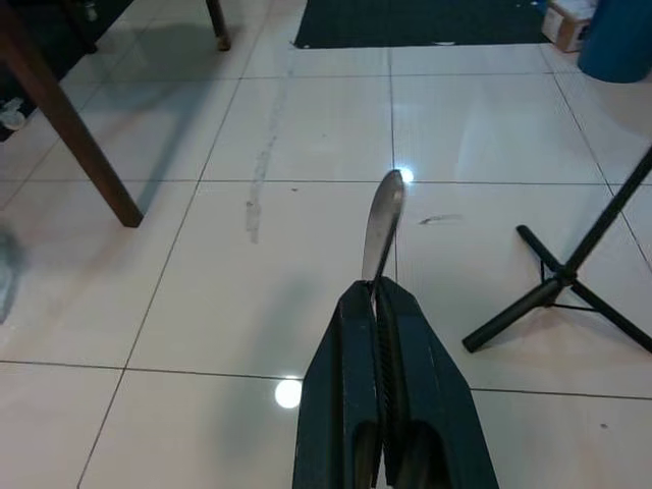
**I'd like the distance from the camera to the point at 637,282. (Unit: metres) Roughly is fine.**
0.85

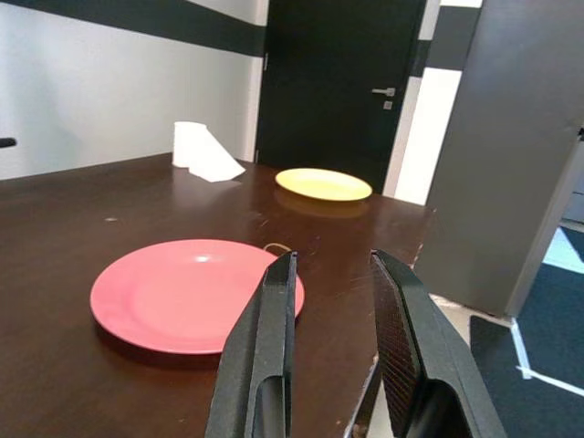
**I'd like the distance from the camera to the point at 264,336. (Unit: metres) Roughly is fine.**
0.07

